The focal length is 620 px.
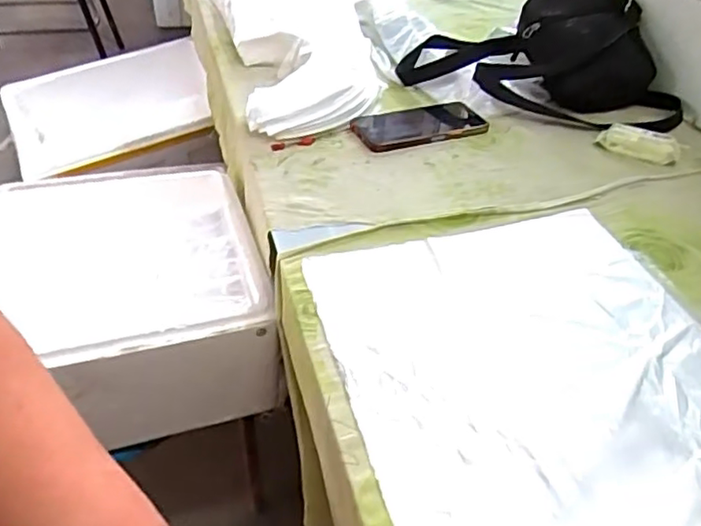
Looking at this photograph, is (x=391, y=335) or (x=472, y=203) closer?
(x=391, y=335)

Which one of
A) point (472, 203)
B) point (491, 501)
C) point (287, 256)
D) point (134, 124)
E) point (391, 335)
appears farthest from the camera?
point (134, 124)

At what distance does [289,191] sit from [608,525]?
432mm

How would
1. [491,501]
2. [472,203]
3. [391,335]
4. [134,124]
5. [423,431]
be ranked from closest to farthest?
[491,501], [423,431], [391,335], [472,203], [134,124]

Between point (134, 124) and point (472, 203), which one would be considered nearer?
point (472, 203)

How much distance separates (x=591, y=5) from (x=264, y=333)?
25.90 inches

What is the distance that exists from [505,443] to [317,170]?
38.7 cm

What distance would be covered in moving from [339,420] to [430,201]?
28.9 centimetres

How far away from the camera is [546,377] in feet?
1.50

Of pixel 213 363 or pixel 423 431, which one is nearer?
pixel 423 431

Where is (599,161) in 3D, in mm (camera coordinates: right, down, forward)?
(290, -118, 711)

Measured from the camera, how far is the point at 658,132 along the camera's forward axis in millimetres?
736

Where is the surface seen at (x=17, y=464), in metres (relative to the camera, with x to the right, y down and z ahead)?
(-0.139, 0.084, 0.269)

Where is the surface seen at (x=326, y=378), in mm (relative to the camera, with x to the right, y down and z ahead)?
(-18, 85, 465)

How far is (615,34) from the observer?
0.82m

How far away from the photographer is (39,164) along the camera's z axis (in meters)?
1.77

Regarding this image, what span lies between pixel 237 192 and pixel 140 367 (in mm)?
268

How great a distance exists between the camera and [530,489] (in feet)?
1.29

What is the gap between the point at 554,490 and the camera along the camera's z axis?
1.282 feet

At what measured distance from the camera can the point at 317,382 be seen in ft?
1.52

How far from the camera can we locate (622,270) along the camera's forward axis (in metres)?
0.57

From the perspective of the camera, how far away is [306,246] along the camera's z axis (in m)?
0.59

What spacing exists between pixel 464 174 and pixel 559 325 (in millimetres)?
248
